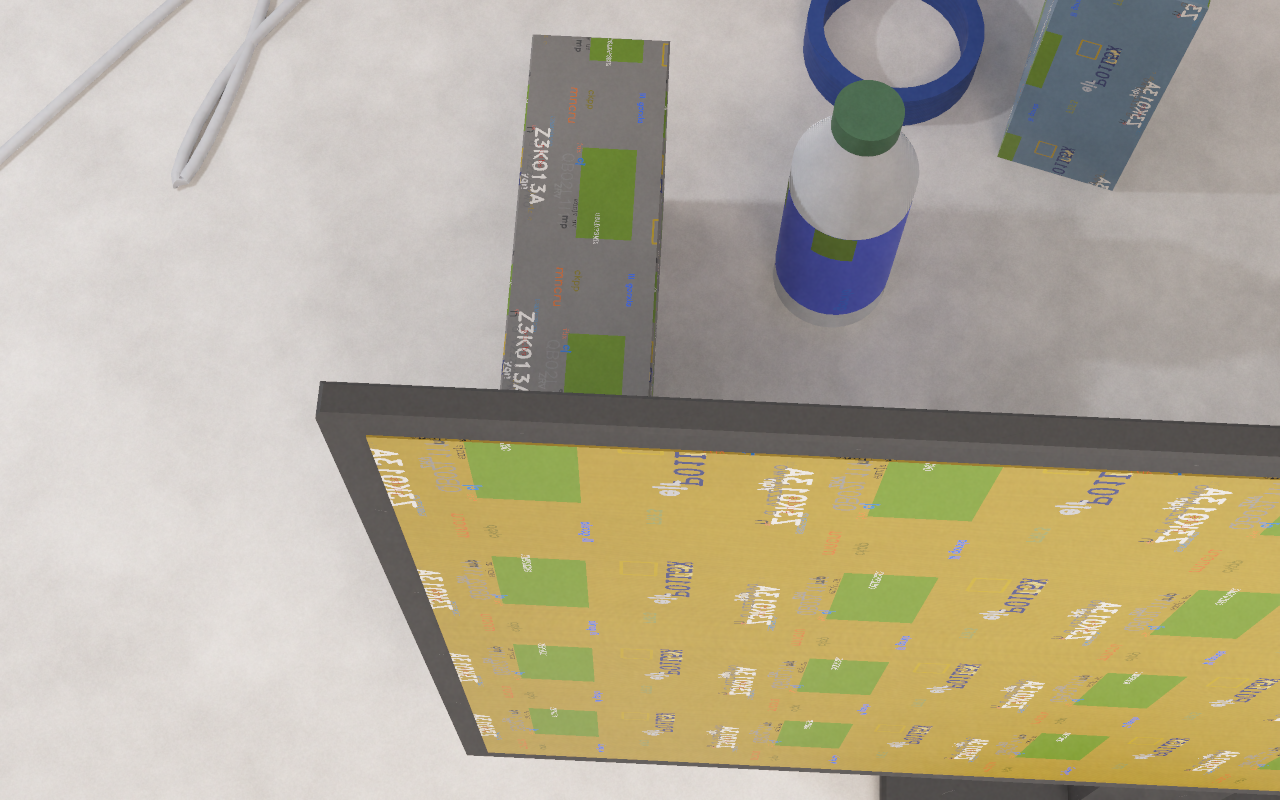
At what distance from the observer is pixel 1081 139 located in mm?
864

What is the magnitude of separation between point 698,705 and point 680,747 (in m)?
0.071

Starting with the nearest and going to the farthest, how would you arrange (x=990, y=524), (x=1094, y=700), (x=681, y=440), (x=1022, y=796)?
(x=681, y=440) < (x=990, y=524) < (x=1094, y=700) < (x=1022, y=796)

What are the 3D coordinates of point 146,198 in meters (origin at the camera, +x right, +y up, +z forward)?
(-0.254, 0.104, 0.891)

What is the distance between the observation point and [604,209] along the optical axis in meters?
0.724

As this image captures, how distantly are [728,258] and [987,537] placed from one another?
50.2cm

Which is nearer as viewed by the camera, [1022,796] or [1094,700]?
[1094,700]

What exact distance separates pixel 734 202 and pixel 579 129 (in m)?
0.171

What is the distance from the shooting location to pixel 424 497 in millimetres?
382

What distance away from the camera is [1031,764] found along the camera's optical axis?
0.628 m

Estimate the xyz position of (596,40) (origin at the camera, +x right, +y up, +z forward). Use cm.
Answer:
(-1.9, 15.7, 75.6)

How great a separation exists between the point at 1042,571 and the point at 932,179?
0.514 metres

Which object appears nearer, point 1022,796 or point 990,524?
point 990,524

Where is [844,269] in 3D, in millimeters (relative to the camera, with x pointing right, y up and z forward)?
(95, 61, 806)

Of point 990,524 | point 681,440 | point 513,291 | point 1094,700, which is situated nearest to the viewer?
point 681,440

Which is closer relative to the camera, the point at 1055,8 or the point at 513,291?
the point at 513,291

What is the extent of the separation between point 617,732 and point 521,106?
0.411m

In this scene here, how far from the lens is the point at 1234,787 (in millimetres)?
650

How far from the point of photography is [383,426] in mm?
344

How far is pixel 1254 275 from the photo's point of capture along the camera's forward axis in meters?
0.878

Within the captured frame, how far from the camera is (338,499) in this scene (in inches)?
32.64

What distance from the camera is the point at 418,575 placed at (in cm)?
44.1

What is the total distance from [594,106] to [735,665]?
1.028ft
